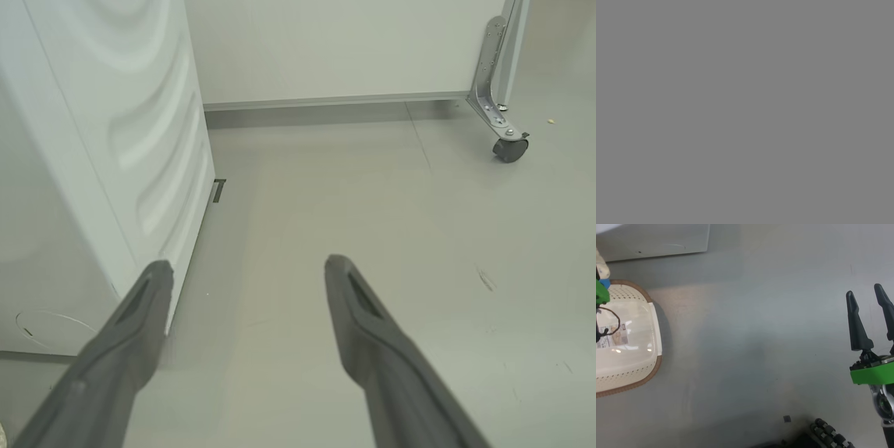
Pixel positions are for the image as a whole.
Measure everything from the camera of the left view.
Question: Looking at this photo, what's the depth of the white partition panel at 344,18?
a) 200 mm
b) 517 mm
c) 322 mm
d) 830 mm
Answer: d

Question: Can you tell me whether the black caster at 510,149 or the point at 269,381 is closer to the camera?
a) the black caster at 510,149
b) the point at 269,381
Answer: b

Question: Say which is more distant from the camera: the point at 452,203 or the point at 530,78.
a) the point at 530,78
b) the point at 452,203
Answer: a

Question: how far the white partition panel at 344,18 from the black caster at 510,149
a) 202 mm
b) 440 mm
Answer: b

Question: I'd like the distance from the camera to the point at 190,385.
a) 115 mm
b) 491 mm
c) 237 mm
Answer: b

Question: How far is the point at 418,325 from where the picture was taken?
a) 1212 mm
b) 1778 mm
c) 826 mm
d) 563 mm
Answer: d

